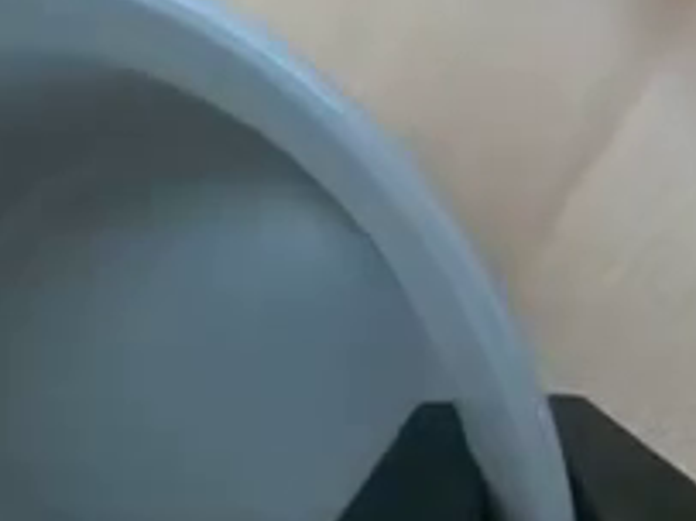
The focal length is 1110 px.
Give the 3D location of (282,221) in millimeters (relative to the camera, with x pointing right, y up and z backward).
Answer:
(-8, 5, -140)

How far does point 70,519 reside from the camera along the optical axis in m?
0.156

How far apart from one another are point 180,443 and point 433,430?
6.4cm

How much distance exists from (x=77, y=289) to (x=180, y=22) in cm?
7.5

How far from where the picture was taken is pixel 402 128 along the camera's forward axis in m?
0.169

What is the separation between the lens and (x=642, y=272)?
16.0 centimetres

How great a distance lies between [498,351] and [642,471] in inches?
0.71

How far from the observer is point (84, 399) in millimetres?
153

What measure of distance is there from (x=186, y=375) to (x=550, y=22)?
72 millimetres

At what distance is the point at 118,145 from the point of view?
0.139 meters

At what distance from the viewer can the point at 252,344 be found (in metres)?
0.145

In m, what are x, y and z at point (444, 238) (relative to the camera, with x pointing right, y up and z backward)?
(0.007, 0.002, -0.078)

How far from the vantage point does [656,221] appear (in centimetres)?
15.9

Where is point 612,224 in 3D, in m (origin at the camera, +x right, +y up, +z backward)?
(0.039, 0.005, -0.161)

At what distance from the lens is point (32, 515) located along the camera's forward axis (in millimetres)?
157

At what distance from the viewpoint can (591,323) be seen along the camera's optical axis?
163 millimetres

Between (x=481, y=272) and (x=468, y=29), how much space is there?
0.094m
